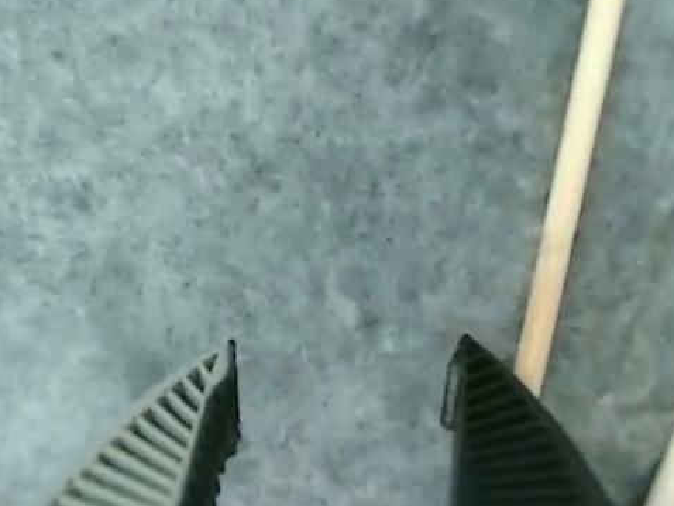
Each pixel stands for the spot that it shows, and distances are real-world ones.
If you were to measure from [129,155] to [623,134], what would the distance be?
0.106 metres

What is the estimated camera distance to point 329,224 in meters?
0.145

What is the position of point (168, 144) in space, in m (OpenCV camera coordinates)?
(-0.037, -0.024, 0.141)

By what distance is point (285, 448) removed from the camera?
0.523 ft

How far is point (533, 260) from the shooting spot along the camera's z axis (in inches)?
5.80

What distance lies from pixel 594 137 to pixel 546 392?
60mm

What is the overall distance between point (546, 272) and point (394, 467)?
6.2cm

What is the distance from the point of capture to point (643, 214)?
0.143m

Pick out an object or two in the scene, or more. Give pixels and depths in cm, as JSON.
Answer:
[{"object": "grey worktop", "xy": [143, 157], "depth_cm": 14.2}, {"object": "lone chopstick", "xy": [567, 185], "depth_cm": 13.8}]

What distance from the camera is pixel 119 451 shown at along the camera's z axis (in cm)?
9.5

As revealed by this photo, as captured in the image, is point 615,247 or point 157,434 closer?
point 157,434

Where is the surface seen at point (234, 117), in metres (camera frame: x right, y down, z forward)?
(-0.022, -0.029, 0.139)

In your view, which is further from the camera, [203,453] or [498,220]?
[498,220]

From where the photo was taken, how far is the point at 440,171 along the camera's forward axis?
142 mm

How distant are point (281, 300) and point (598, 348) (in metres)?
0.074

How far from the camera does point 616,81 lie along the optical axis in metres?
0.135

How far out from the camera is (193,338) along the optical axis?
15.3 cm
